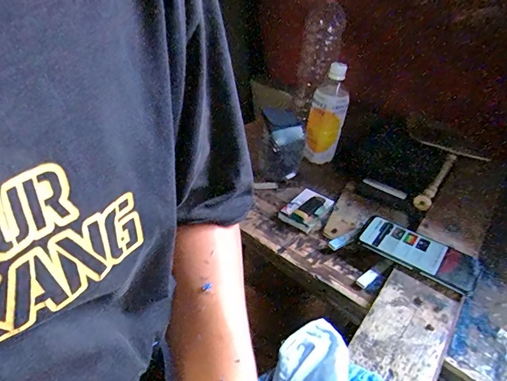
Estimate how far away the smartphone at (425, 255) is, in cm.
53.9
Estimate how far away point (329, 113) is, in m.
0.717
